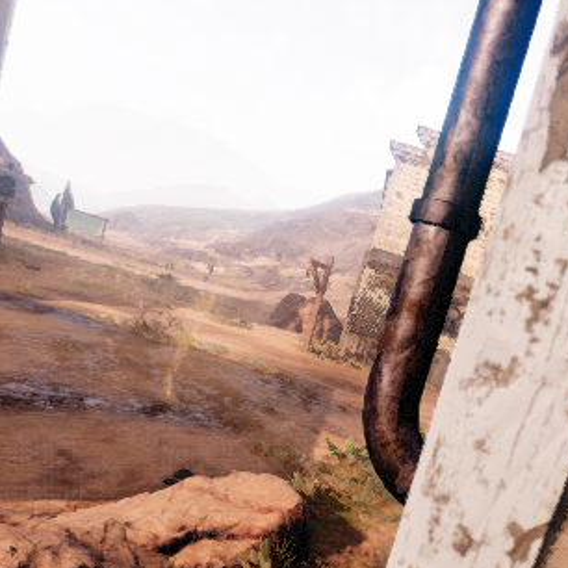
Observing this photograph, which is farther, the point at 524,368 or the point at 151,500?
the point at 151,500

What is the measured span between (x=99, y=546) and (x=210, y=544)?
947 mm

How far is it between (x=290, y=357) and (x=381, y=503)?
36.7 ft

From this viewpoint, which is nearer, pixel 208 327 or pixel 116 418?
pixel 116 418

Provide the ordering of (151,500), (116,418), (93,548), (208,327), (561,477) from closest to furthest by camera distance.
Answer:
1. (561,477)
2. (93,548)
3. (151,500)
4. (116,418)
5. (208,327)

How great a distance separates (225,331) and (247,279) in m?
33.5

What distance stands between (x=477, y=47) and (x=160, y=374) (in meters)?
10.8

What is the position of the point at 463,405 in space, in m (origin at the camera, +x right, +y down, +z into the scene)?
(0.19, 0.13, 0.60)

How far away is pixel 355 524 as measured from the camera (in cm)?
646

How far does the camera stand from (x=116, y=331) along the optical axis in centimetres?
1458

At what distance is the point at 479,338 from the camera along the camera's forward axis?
0.60 m

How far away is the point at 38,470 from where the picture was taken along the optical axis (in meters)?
6.13

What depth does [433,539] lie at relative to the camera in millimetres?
594

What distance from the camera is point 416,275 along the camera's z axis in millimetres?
1623

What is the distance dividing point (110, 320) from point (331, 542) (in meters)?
10.6

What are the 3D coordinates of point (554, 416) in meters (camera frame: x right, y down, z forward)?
(0.27, 0.13, 0.55)

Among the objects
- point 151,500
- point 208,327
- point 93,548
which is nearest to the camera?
point 93,548

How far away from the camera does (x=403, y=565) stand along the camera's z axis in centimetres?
62

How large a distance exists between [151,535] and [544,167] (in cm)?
505

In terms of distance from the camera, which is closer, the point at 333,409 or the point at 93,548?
the point at 93,548

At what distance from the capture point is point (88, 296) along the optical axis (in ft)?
64.9

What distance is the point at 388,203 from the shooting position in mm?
22651

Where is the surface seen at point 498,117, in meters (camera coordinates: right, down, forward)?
(0.59, -0.44, 1.61)
